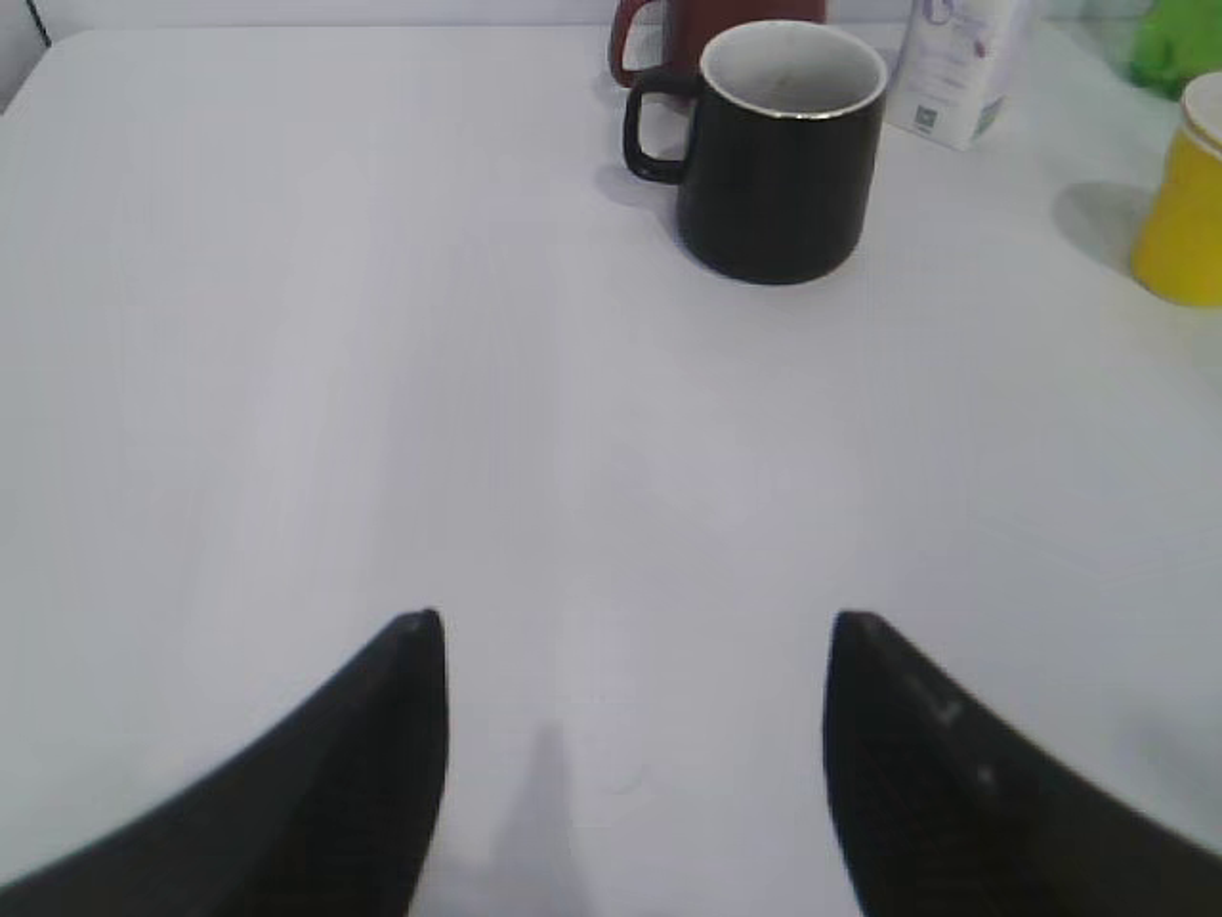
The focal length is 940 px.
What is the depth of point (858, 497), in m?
0.36
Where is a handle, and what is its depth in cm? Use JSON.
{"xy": [655, 81], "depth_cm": 42.5}
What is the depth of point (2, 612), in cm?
31.9
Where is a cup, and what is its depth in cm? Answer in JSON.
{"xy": [774, 176], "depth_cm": 39.9}
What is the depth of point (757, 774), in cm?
28.6
